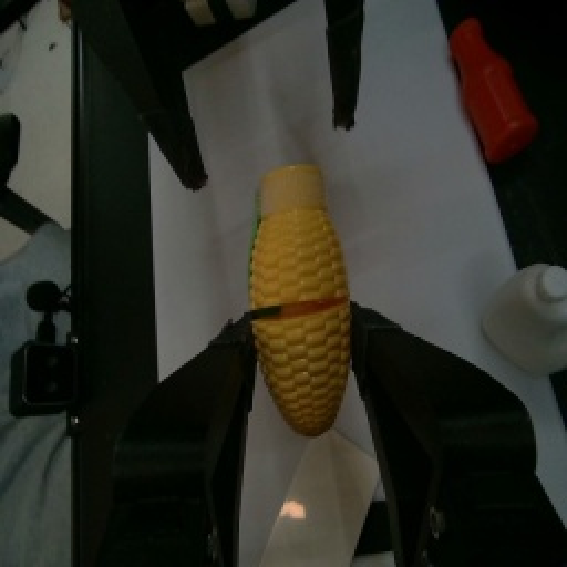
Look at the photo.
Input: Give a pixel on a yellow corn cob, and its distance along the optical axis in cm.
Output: (302, 311), 11.7cm
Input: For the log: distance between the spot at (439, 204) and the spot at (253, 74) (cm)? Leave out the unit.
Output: 21.0
